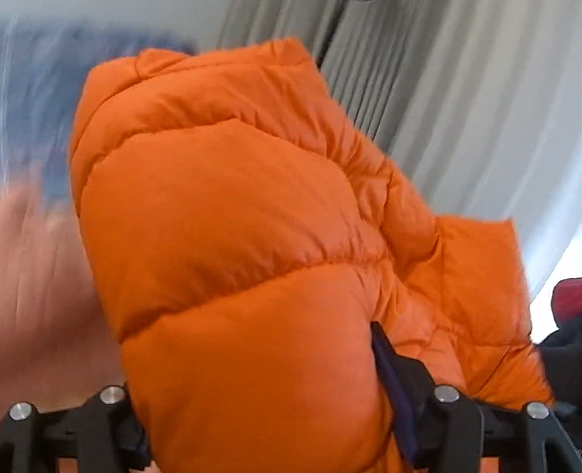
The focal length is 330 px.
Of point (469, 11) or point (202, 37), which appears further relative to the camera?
point (202, 37)

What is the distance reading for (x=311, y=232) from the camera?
0.096 meters

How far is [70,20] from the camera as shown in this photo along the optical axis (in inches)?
26.42

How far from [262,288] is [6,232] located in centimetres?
23.7

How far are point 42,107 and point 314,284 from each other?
36.37 inches

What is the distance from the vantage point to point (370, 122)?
1.055 m

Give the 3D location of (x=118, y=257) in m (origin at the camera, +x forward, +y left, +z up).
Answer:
(0.080, 0.046, -0.005)

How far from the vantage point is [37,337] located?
0.167m

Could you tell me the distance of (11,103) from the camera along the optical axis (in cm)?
56.4

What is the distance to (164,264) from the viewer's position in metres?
0.077

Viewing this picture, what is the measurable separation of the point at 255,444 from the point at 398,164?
1.130 meters

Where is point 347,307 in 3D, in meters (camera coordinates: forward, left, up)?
(0.095, -0.017, -0.021)

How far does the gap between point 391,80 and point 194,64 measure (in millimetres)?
1037

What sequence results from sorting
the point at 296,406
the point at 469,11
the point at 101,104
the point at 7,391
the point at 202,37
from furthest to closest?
the point at 202,37
the point at 469,11
the point at 7,391
the point at 101,104
the point at 296,406

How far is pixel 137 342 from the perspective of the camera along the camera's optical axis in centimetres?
7.5

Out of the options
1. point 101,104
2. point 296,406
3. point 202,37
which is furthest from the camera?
point 202,37

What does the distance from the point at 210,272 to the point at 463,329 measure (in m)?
0.154

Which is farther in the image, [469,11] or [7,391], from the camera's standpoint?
[469,11]

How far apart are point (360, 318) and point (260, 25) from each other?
4.814 feet

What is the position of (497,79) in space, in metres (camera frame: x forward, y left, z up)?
(0.842, -0.679, 0.512)

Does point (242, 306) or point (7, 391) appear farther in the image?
point (7, 391)

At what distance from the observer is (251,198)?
88 millimetres

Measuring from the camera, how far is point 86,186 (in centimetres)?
9.0
